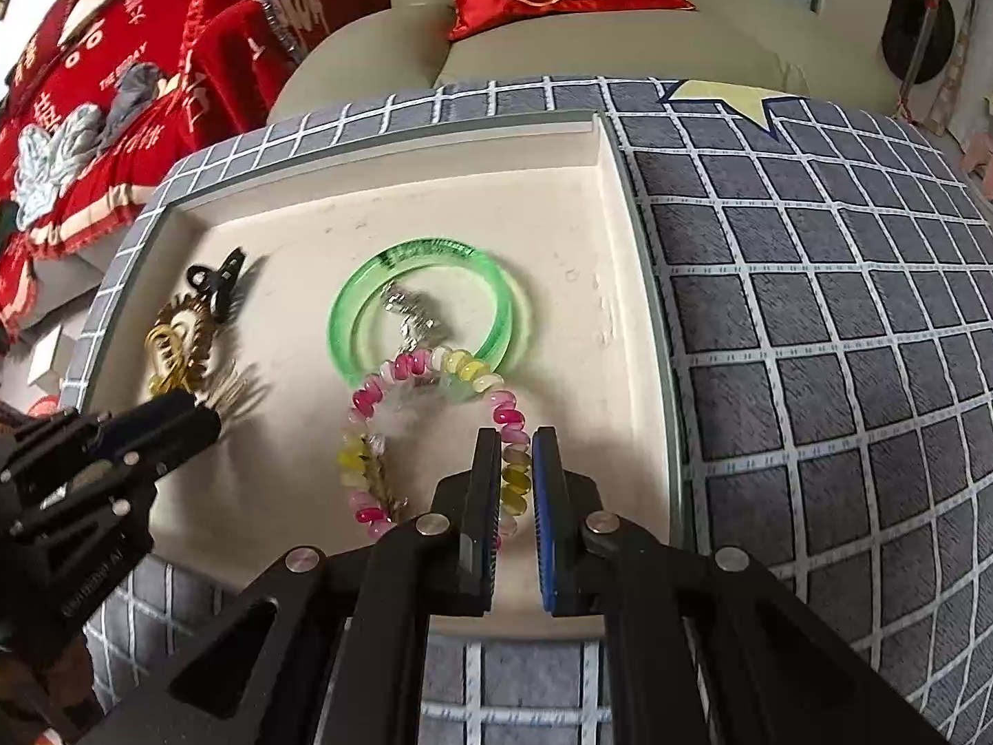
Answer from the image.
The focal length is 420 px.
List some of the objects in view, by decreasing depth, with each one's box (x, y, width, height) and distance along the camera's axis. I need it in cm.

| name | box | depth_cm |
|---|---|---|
| white shallow tray | [87, 119, 592, 518] | 19.7 |
| black hair claw clip | [186, 247, 60, 78] | 18.2 |
| green bangle | [327, 238, 186, 148] | 17.1 |
| colorful beaded bracelet | [337, 346, 194, 195] | 12.4 |

